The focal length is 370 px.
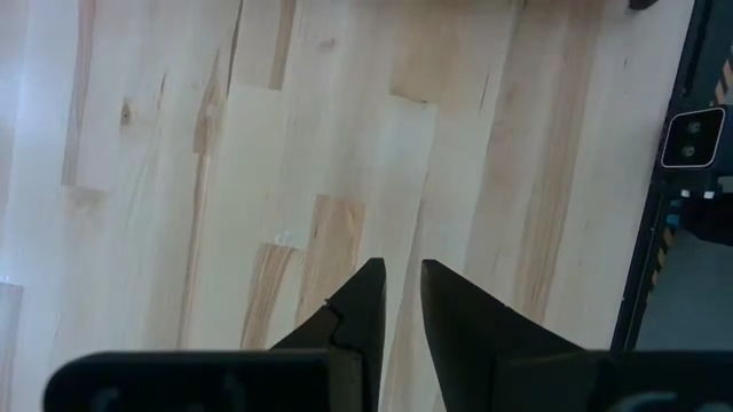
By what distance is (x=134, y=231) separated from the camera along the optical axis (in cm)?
31.9

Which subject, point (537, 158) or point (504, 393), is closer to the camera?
point (504, 393)

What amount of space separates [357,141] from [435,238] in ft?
0.345

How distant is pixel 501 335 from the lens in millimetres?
62

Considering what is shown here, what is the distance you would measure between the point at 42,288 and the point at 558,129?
0.466 metres

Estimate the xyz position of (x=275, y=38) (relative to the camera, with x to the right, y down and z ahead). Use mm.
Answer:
(-78, -141, 305)

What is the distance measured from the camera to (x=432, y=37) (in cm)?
30.3

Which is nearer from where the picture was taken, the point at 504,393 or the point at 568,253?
the point at 504,393

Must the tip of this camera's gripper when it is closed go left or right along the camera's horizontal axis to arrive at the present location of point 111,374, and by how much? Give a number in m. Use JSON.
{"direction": "left", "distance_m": 0.035}

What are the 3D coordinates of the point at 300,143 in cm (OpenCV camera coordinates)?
(-5.8, -5.5, 31.1)

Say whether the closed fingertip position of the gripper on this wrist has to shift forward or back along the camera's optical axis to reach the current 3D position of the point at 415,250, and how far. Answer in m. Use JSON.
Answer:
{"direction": "forward", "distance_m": 0.207}

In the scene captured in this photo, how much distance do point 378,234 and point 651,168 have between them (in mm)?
235

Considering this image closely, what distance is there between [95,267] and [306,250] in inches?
7.35

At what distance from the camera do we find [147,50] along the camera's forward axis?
1.007 feet

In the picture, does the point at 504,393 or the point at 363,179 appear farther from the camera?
the point at 363,179

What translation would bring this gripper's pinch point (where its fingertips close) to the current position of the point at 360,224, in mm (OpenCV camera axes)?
(-18, -6, 206)

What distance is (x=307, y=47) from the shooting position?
305 millimetres

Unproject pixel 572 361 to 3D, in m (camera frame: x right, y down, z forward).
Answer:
(0.021, 0.016, 0.039)

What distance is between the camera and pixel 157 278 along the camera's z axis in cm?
32.2

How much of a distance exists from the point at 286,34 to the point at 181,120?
0.374ft

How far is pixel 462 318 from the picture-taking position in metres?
0.070

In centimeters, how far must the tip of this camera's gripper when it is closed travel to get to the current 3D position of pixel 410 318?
22.6

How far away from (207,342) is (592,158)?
0.367m

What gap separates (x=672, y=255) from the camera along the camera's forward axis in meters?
0.313

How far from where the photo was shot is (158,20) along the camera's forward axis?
305mm
